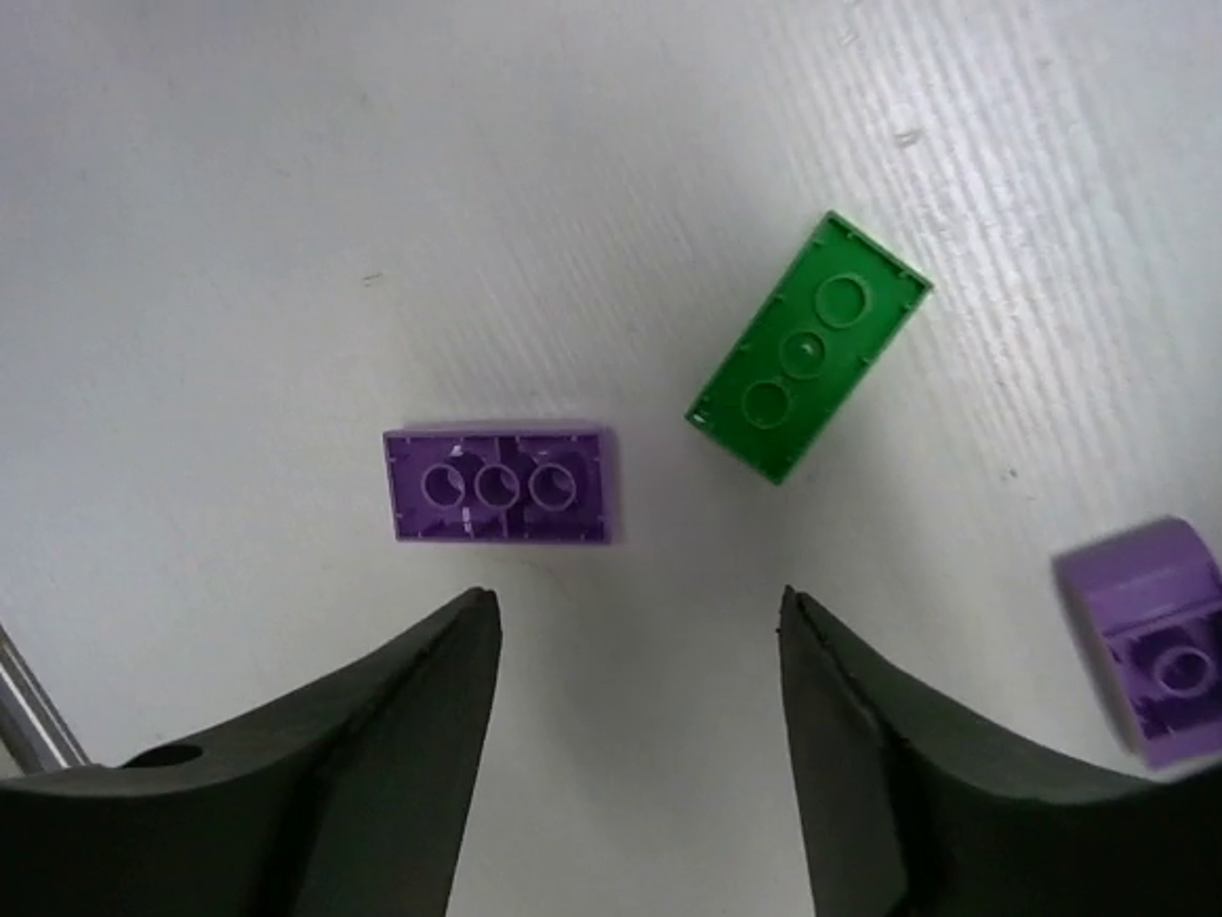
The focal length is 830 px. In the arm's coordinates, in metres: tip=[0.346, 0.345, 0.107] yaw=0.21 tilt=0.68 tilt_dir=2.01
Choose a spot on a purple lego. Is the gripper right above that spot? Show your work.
Purple lego: pixel (1151, 594)
Where the gripper would land: (709, 505)
Gap right in the image ≈ 0.113 m
Gap up in the image ≈ -0.013 m
Image right, in the arm's axes = (cos(yaw), sin(yaw)) = (cos(0.21), sin(0.21)) = (0.978, 0.208)
Image up, in the arm's axes = (-sin(yaw), cos(yaw)) = (-0.208, 0.978)
Move = gap right × image right + gap up × image up = 0.113 × (0.978, 0.208) + (-0.013) × (-0.208, 0.978) = (0.113, 0.011) m
Goal = tip + move = (0.346, 0.345) + (0.113, 0.011) = (0.459, 0.356) m
Length of the move = √(0.113² + 0.011²) = 0.114 m
Lined up (within 0.02 m)? 0.114 ≥ 0.02, so no
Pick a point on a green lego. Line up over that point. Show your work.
Green lego: pixel (844, 295)
Where the gripper would land: (709, 505)
Gap right in the image ≈ 0.035 m
Gap up in the image ≈ 0.058 m
Image right, in the arm's axes = (cos(yaw), sin(yaw)) = (cos(0.21), sin(0.21)) = (0.978, 0.208)
Image up, in the arm's axes = (-sin(yaw), cos(yaw)) = (-0.208, 0.978)
Move = gap right × image right + gap up × image up = 0.035 × (0.978, 0.208) + 0.058 × (-0.208, 0.978) = (0.022, 0.064) m
Goal = tip + move = (0.346, 0.345) + (0.022, 0.064) = (0.368, 0.409) m
Length of the move = √(0.022² + 0.064²) = 0.068 m
Already lined up (within 0.02 m)? 0.068 ≥ 0.02, so no
